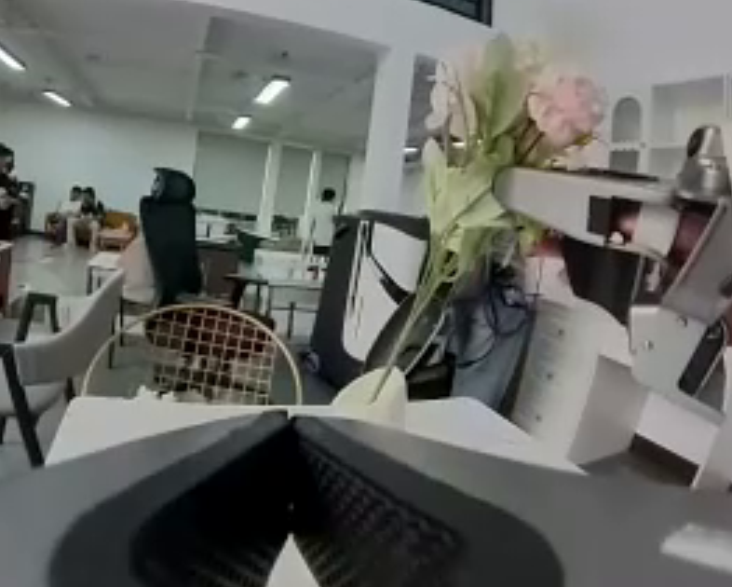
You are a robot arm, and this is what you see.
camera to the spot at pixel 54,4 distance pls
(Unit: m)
Approx. 2.40 m
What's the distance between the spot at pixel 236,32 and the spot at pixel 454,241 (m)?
Approx. 3.90 m
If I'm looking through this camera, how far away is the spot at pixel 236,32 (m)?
Approx. 3.18 m
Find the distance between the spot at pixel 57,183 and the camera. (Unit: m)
Approx. 4.78 m
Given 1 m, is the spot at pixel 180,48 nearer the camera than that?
No
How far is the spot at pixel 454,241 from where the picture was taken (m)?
Approx. 0.26 m
